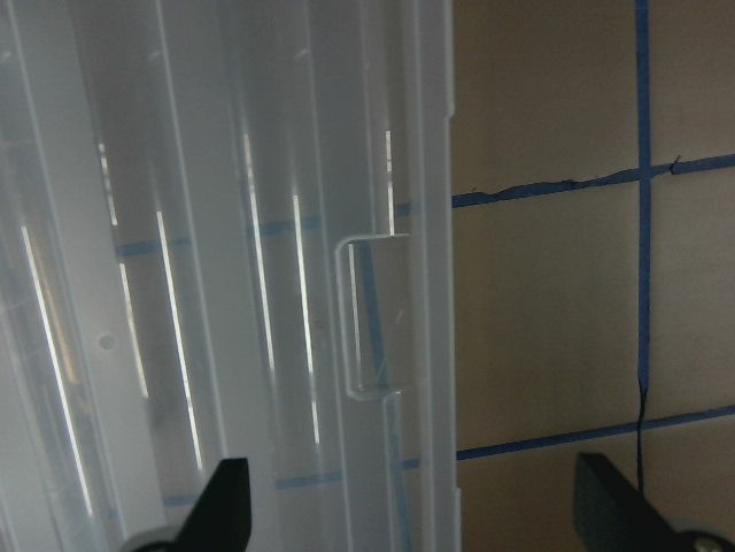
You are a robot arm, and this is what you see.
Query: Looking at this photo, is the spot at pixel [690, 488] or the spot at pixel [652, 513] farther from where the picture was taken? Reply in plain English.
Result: Checking the spot at pixel [690, 488] against the spot at pixel [652, 513], the farther from the camera turns out to be the spot at pixel [690, 488].
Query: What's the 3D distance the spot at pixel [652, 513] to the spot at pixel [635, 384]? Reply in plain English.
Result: Going straight from the spot at pixel [652, 513] to the spot at pixel [635, 384] covers 42.1 centimetres.
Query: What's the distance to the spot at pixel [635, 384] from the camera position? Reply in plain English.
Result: Seen from the camera, the spot at pixel [635, 384] lies at a depth of 48.9 centimetres.
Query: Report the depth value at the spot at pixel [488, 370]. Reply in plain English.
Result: Along the camera's viewing axis, the spot at pixel [488, 370] is 47.5 centimetres out.
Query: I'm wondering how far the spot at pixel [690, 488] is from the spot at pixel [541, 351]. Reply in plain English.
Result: The distance of the spot at pixel [541, 351] from the spot at pixel [690, 488] is about 22.4 centimetres.
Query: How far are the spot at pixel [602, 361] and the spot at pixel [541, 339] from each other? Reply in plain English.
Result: Straight-line distance, the spot at pixel [602, 361] to the spot at pixel [541, 339]: 6.3 centimetres.
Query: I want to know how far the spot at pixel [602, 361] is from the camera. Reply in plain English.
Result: Along the camera's viewing axis, the spot at pixel [602, 361] is 48.1 centimetres out.
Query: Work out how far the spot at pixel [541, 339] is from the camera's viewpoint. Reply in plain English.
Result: Measured from the camera, the spot at pixel [541, 339] is 47.1 centimetres away.
